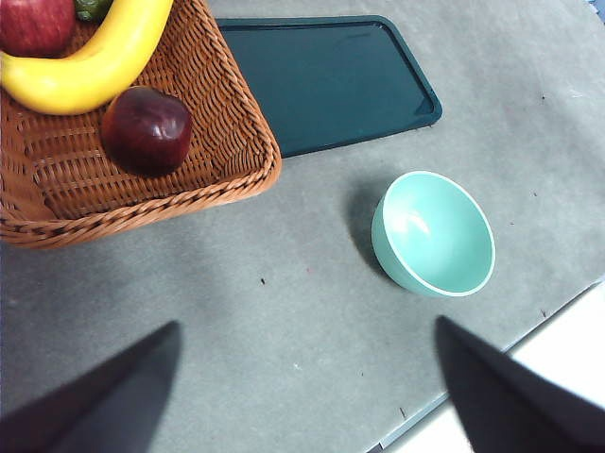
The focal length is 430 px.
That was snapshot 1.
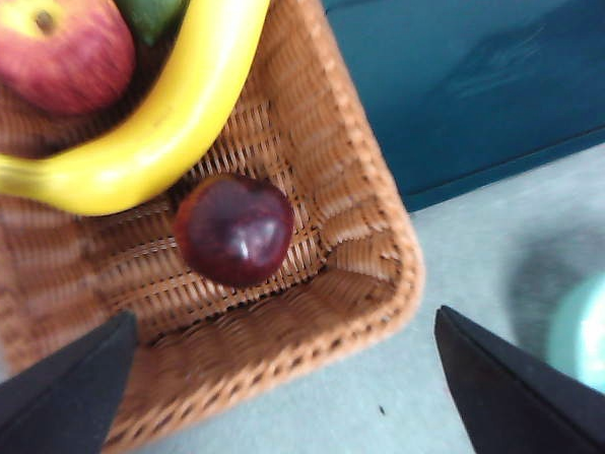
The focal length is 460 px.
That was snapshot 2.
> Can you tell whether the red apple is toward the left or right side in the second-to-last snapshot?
left
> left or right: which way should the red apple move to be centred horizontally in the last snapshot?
right
